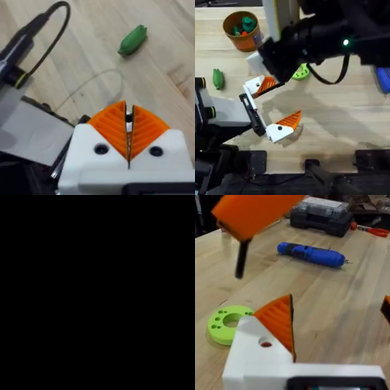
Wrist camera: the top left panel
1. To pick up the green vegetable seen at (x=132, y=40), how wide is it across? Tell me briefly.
Around 4.3 cm, I'd say.
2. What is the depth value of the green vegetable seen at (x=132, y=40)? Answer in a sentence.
The depth is 47.7 cm.
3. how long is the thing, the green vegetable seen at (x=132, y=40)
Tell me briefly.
around 9.1 cm
